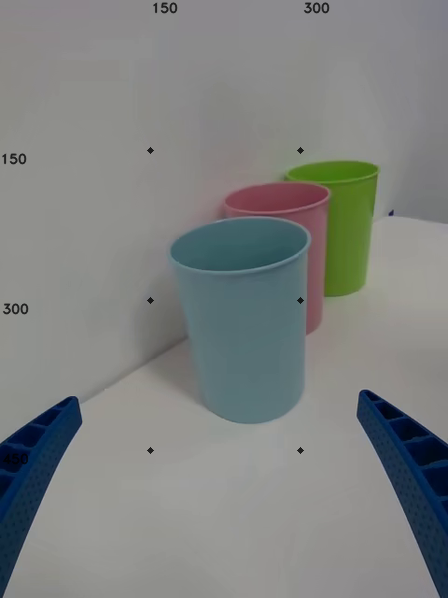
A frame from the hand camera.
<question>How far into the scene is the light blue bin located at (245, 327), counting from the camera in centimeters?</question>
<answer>39.5</answer>
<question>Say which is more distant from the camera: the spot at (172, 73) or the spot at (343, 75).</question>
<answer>spot at (343, 75)</answer>
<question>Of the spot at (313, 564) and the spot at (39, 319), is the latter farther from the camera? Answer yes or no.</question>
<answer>yes</answer>
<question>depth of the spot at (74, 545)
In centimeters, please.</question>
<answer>37.5</answer>
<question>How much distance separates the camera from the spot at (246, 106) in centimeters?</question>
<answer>58.6</answer>
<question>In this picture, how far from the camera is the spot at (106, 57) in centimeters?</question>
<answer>42.8</answer>
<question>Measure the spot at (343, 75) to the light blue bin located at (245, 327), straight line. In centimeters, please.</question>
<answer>61.4</answer>
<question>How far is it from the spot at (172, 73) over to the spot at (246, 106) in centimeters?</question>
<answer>14.6</answer>
